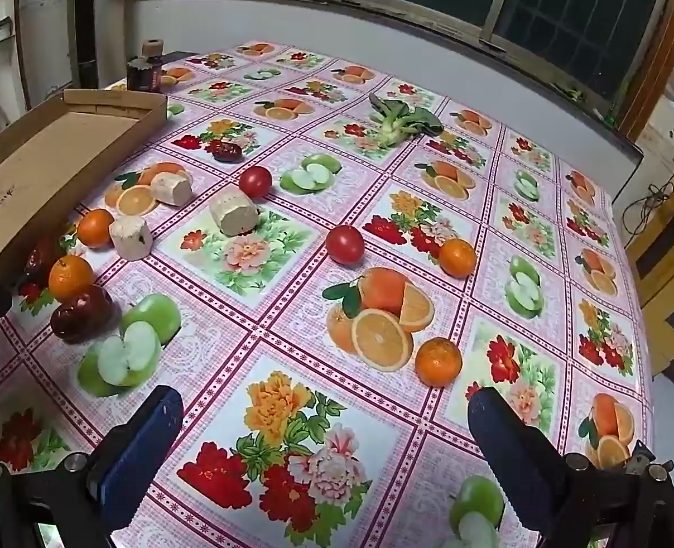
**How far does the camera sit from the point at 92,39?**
1.18 m

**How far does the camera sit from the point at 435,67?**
1.14 m

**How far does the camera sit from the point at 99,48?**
1.26 m

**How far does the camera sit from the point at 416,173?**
0.40 m

